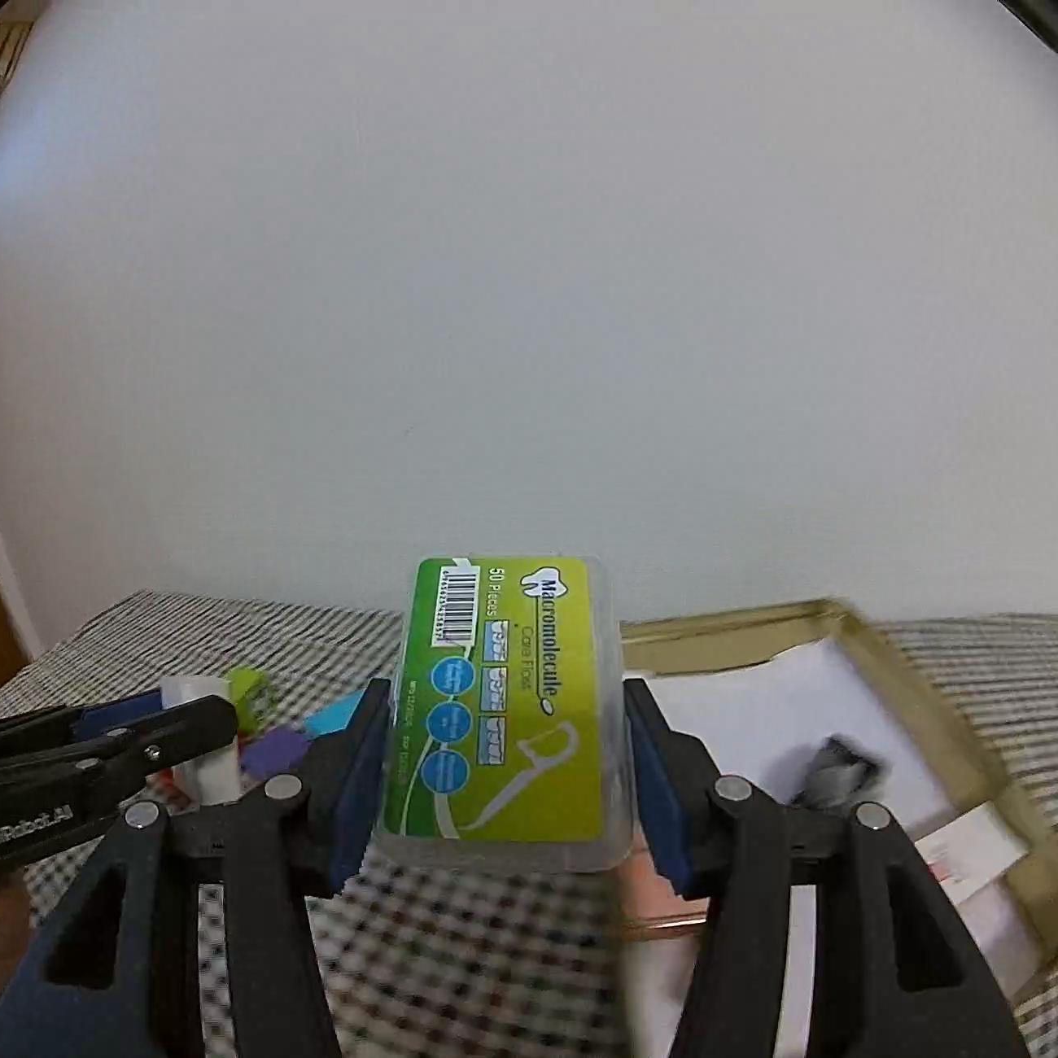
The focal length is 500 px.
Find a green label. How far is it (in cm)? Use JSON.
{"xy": [496, 751], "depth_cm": 9.9}
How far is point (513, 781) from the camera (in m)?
0.10
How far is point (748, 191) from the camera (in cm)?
23.6
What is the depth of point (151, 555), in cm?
56.2
